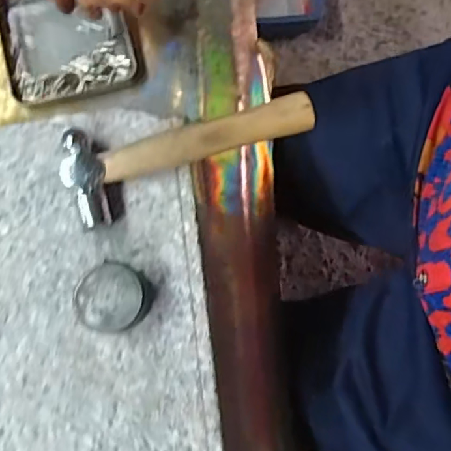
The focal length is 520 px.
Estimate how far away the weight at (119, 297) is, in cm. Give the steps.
Endpoints: (72, 297), (155, 297)
Physical span ≈ 4.7 cm
Span in pixels = 155 − 72 = 83 px
Depth = focal length × physical span ÷ span in pixels = 520 × 4.7 ÷ 83 = 29.4 cm
